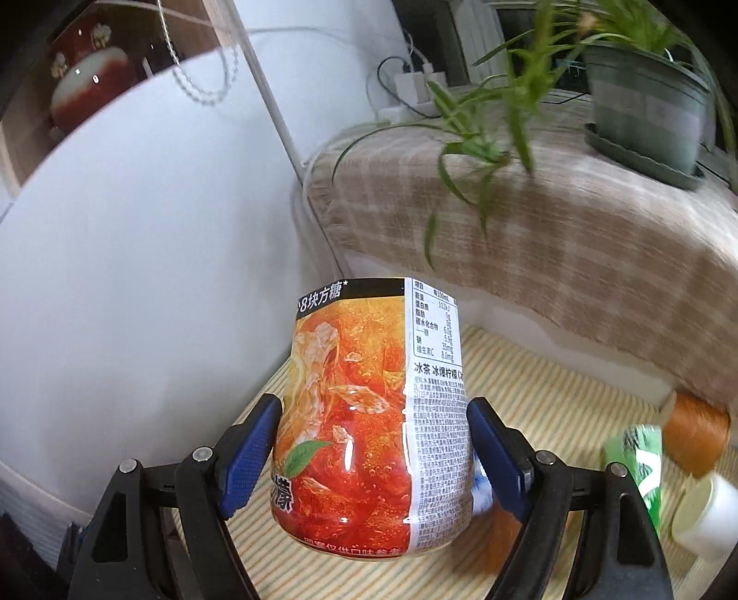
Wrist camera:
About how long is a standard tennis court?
A standard tennis court is about 23.77 metres long.

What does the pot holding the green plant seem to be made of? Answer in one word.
Plastic

How far is the spot at <374, 415> from me, looking through this camera? Answer in cm.
8

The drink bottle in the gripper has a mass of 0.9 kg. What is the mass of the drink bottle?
The drink bottle has a mass of 0.9 kg.

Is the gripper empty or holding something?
Holding something

depth check: the spot at <310, 459> vs the spot at <216, 226>, which is farther
spot at <216, 226>

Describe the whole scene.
A black gripper with two fingers is holding a bottle with an orange and red label above a striped surface. A spool of orange-brown thread, a green and white packet and a white cylindrical object lie to the right. Behind them, a potted plant with long leaves sits on a ledge covered with a checked cloth, and there is a large white panel on the left.

